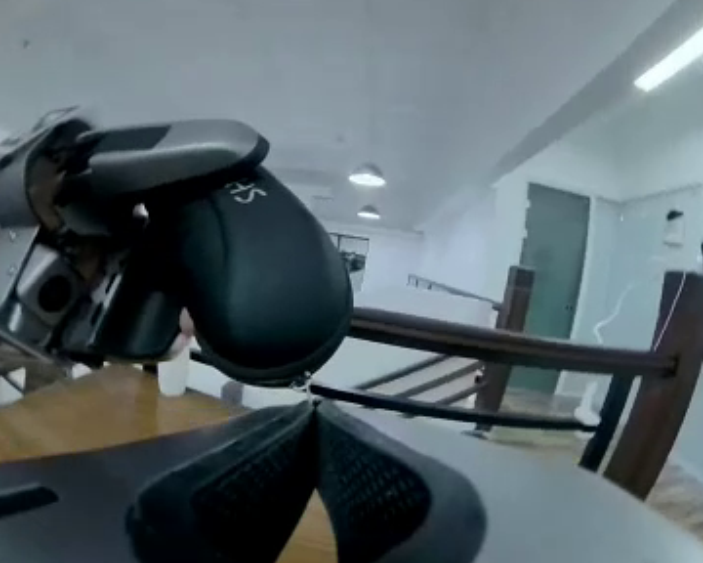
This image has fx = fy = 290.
depth of the point at column 303, row 163
(A) 5.87 meters (B) 20.36 meters (C) 3.16 meters (D) 10.93 meters
(A)

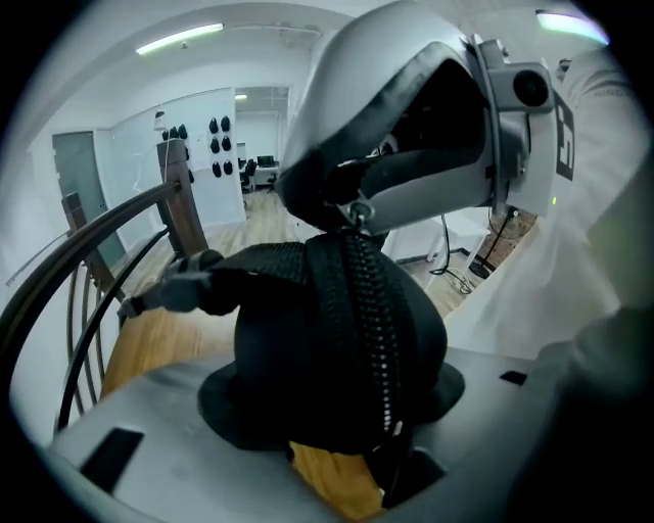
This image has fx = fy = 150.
depth of the point at column 264, row 157
(A) 0.55 meters (B) 4.66 meters (C) 1.12 meters (D) 2.28 meters
(B)

